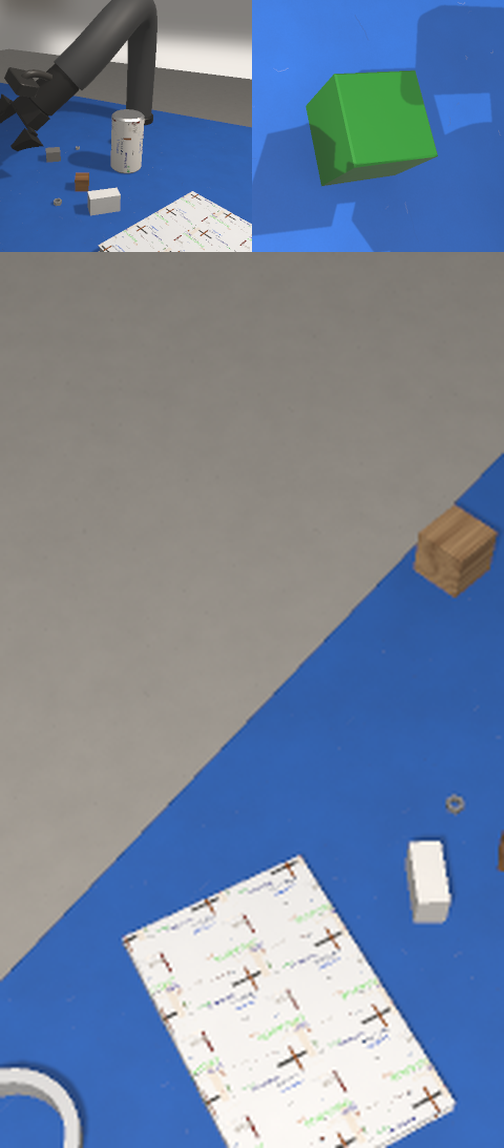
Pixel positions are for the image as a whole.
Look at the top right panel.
What's the depth of the block at pixel (369, 126) in this frame? A rough figure will do. 172mm
I need to know which is nearer the camera, point (500, 21) or point (366, 33). point (366, 33)
Determine whether point (298, 74) is positioned at a distance of less than 130mm from the camera. Reply YES or NO. NO
Distance from camera: which is greater, point (482, 128) or point (272, 33)? point (482, 128)
